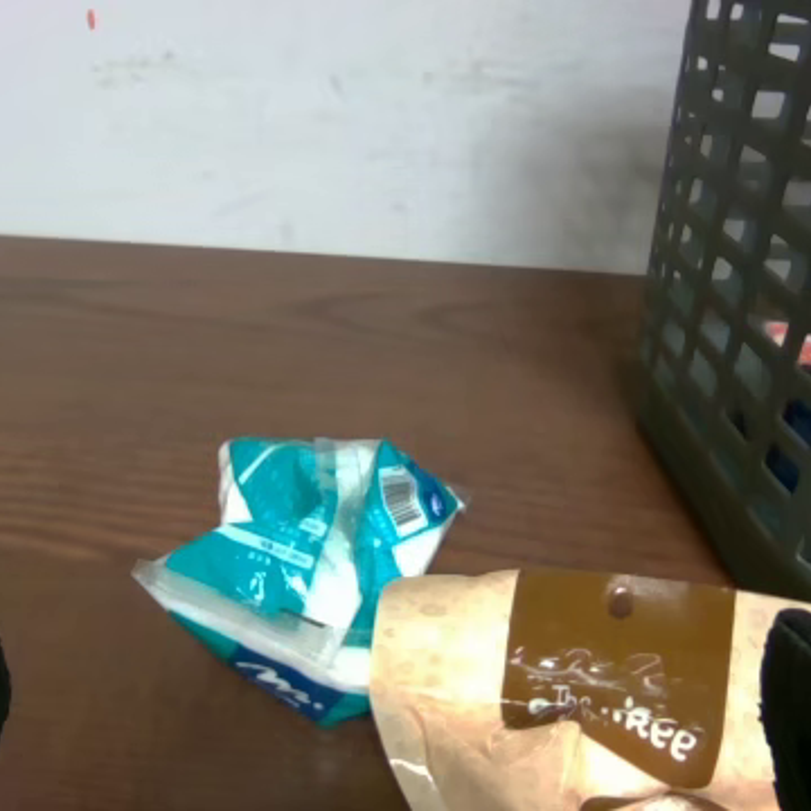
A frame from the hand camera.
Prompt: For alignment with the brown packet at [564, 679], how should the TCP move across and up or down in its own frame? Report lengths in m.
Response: right: 0.067, then down: 0.104

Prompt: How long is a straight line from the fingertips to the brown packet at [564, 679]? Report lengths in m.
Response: 0.157

